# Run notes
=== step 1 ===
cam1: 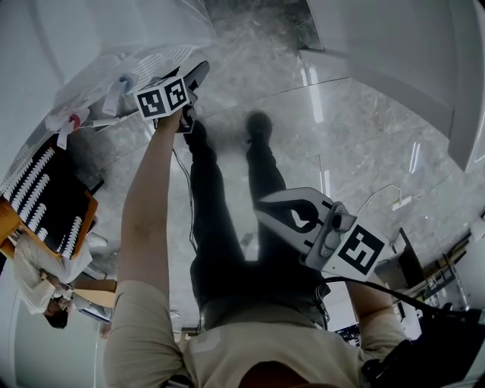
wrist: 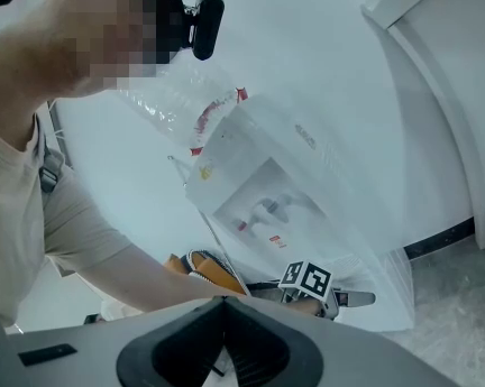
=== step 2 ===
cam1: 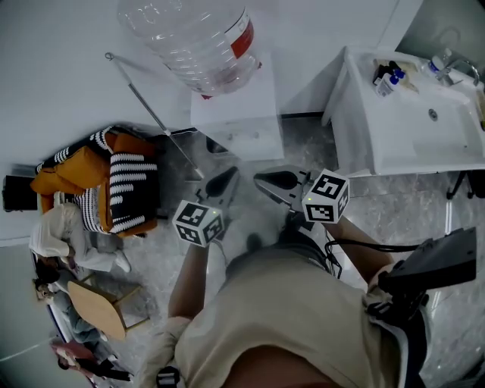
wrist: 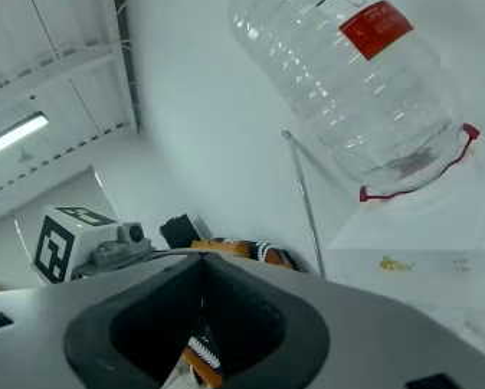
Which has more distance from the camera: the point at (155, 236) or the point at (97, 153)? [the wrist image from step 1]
Measured from the camera, the farther of the point at (97, 153) and the point at (155, 236) is the point at (155, 236).
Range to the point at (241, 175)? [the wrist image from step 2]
The estimated depth of the point at (241, 175) from the camera is 131 centimetres.
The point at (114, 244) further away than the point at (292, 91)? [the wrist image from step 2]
No
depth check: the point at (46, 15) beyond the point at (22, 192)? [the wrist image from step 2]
No
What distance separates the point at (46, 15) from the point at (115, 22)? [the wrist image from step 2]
The distance from the point at (46, 15) to the point at (115, 22) is 61 centimetres.
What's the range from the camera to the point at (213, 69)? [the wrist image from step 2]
The distance between the lens and the point at (213, 69) is 92 centimetres.
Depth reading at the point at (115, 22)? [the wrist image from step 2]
The depth of the point at (115, 22) is 129 centimetres.
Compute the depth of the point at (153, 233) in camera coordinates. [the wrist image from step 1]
Looking through the camera, the point at (153, 233) is about 162 centimetres away.
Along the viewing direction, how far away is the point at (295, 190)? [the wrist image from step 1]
The camera depth at the point at (295, 190) is 31 centimetres.
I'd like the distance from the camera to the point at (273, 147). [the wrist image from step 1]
The z-distance from the camera to the point at (273, 147) is 27 centimetres.
